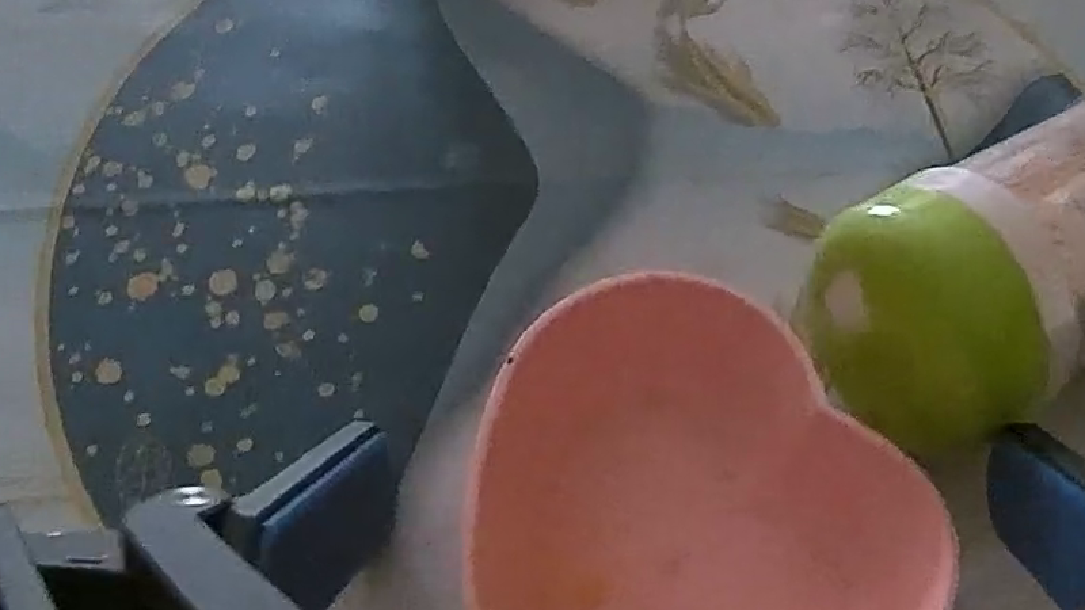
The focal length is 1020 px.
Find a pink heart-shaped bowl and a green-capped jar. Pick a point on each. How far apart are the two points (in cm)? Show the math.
Pink heart-shaped bowl: at (705, 511), depth ~ 13.8 cm
Green-capped jar: at (1017, 266), depth ~ 14.3 cm
Offset in the image plane ~ 5.7 cm
Depth offset = 14.3 - 13.8 = 0.5 cm
Straight-line distance = sqrt(offset in the image plane**2 + depth offset**2) = sqrt(5.7**2 + 0.5**2) = 5.7 cm
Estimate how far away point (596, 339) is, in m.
0.145
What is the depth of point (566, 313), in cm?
14.4
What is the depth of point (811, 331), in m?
0.159
